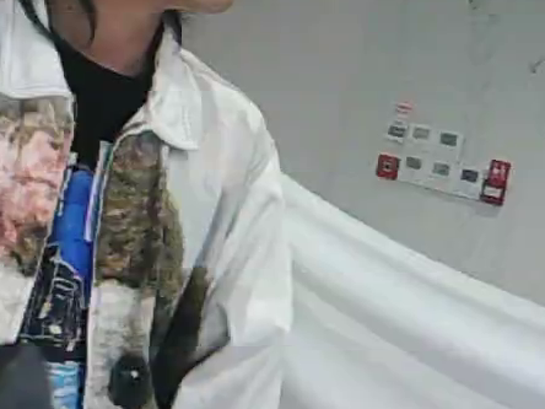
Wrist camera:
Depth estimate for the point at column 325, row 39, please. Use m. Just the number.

4.86

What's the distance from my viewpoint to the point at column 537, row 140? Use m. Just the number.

4.34

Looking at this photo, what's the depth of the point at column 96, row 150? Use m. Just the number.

0.91

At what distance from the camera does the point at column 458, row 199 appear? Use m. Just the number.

4.48

